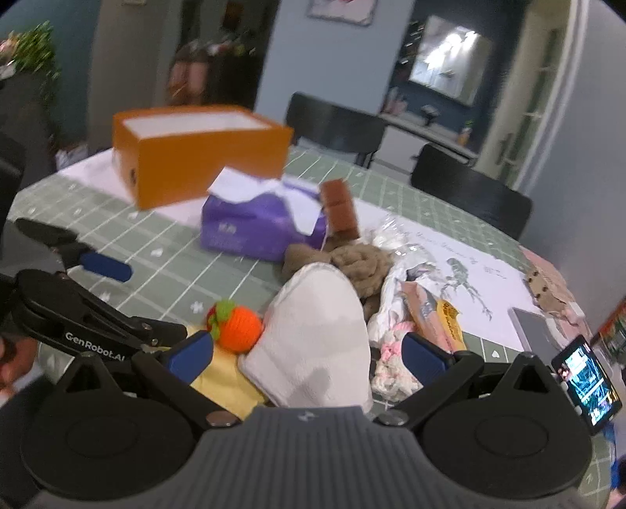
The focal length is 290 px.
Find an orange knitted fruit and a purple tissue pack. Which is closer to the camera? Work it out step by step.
Orange knitted fruit: pixel (235, 325), depth ≈ 24.3 cm
Purple tissue pack: pixel (257, 222), depth ≈ 33.3 cm
Comparison: 24.3 < 33.3
Closer: orange knitted fruit
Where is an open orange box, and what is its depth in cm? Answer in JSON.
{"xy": [199, 152], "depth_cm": 40.6}
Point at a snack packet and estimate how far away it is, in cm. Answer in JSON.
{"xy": [434, 317], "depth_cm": 27.2}
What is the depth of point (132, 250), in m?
0.328
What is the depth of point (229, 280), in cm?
33.5
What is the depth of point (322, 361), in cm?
22.9
